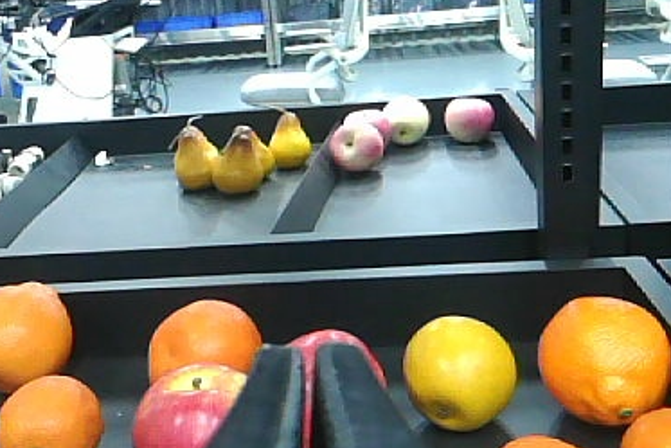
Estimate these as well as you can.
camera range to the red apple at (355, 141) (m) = 1.4
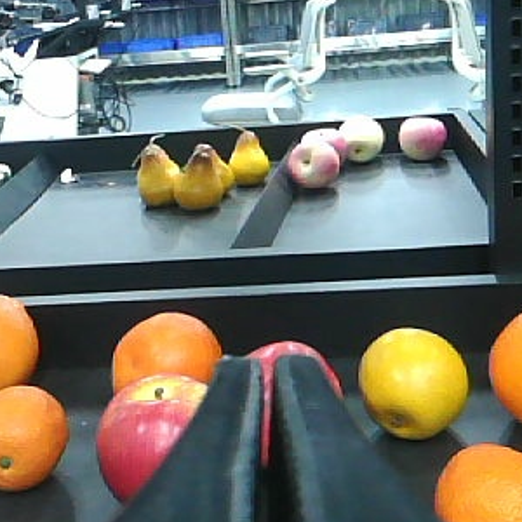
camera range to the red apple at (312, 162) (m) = 1.4
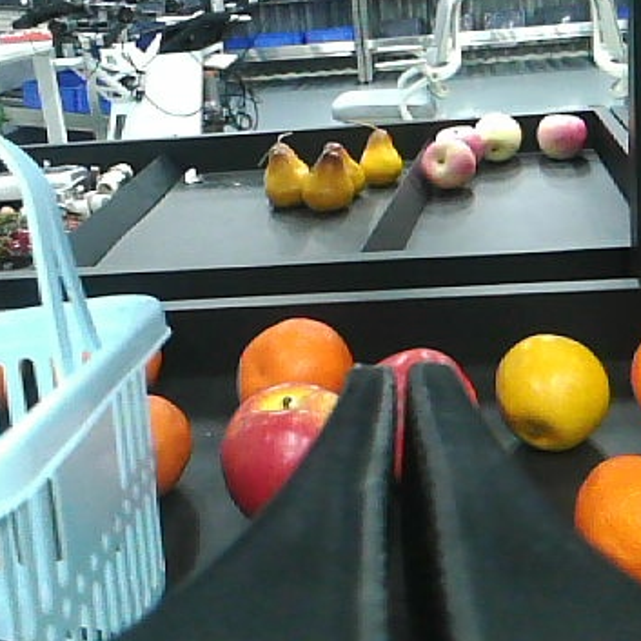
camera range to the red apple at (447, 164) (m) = 1.3
